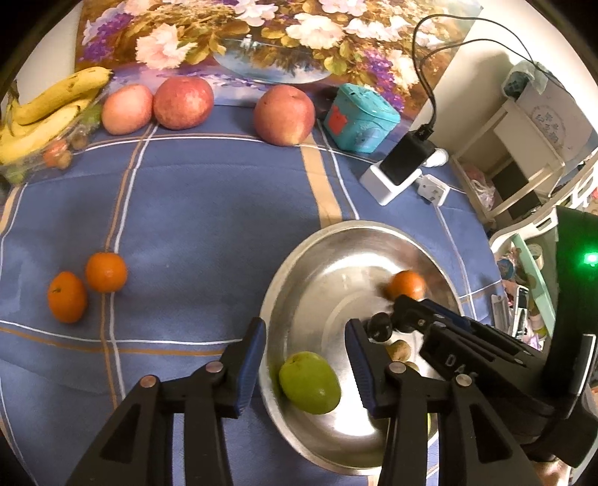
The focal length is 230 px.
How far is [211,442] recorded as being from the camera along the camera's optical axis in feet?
0.142

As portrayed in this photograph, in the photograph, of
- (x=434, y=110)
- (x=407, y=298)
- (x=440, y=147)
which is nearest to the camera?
(x=407, y=298)

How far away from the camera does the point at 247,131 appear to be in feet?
0.823

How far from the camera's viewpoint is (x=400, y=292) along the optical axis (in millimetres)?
208

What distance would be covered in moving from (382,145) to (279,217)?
10.83 inches

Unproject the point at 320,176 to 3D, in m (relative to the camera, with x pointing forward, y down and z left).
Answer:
(0.257, -0.102, -0.021)

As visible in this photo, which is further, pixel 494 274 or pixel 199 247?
pixel 494 274

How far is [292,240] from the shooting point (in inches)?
8.16

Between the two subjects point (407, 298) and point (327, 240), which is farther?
point (327, 240)

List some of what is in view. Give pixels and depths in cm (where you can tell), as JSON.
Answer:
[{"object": "steel bowl", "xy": [325, 247], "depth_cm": 19.4}, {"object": "blue checked tablecloth", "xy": [209, 209], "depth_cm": 19.3}, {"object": "flower painting", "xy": [262, 37]}, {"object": "green fruit", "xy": [309, 382], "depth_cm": 13.7}]

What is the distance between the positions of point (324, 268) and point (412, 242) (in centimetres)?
10.4

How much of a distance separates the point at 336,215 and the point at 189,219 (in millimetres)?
144

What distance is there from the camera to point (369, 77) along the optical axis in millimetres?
262

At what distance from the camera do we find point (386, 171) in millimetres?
261

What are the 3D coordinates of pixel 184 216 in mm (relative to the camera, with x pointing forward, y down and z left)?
(182, -41, 105)

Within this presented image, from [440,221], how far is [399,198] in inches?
3.67

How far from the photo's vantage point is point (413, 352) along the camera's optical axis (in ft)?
0.699

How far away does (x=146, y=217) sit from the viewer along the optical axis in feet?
0.552
